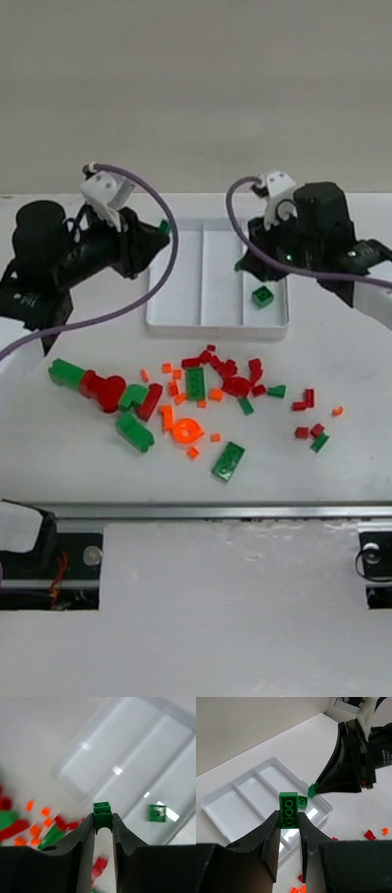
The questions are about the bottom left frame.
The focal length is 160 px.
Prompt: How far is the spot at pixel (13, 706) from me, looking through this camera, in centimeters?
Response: approx. 43.5 centimeters

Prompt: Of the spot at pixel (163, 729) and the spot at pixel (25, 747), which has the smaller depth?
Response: the spot at pixel (163, 729)

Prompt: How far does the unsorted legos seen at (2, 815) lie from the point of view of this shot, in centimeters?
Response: approx. 35.2 centimeters

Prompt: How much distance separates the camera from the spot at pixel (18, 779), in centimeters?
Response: approx. 39.7 centimeters

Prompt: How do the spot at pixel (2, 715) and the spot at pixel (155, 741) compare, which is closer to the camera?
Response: the spot at pixel (155, 741)

